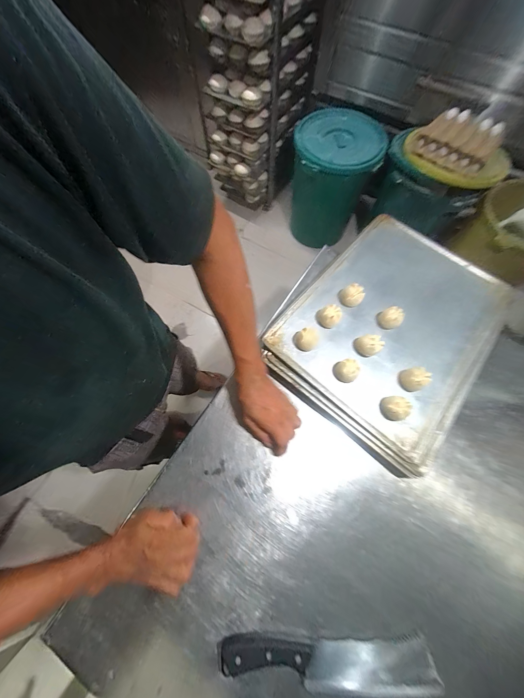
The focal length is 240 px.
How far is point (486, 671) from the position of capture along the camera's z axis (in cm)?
34.2

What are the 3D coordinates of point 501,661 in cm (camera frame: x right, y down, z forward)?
(33.7, 44.2, 34.3)

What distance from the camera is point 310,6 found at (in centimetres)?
99.3

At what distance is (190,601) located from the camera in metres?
0.359

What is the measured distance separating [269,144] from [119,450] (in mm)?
1532

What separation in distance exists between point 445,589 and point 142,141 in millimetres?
670

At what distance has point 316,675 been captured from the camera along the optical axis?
1.074 feet

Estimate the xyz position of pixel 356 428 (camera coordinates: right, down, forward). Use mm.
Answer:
(164, 138, 422)

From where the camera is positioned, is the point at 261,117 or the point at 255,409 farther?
the point at 261,117

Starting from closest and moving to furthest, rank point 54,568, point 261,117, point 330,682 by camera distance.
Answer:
point 54,568
point 330,682
point 261,117

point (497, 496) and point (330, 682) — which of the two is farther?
point (497, 496)

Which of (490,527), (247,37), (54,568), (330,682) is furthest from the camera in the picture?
(247,37)

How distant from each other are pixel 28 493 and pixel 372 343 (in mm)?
1530

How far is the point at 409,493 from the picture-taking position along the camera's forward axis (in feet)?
1.364

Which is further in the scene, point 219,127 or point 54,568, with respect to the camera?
point 219,127

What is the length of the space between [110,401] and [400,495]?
0.476 metres

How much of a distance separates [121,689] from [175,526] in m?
0.203

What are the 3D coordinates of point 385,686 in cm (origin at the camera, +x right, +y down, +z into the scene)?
(16.8, 45.8, 33.0)

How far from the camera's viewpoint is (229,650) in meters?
0.331

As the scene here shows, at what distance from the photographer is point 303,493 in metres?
0.412

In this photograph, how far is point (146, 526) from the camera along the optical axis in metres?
0.350

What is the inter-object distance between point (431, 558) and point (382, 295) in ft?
1.521

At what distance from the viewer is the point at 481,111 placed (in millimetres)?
996
